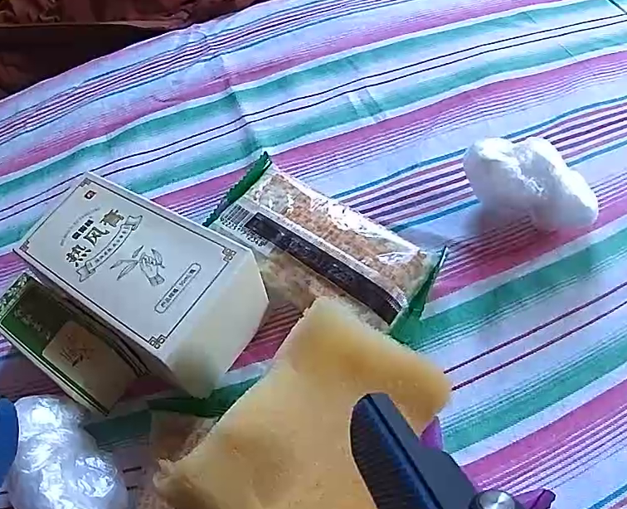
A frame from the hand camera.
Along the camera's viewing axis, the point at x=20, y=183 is 0.291 m out.
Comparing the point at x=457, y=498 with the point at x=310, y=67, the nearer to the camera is the point at x=457, y=498.
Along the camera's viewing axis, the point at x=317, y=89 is 0.303 m out.
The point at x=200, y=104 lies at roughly 0.309 m from the camera.
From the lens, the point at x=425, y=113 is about 0.283 m away.
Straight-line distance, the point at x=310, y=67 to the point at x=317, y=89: 0.024 m.
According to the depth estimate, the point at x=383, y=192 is 0.255 m from the camera.
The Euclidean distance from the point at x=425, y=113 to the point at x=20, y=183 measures 0.259 m.
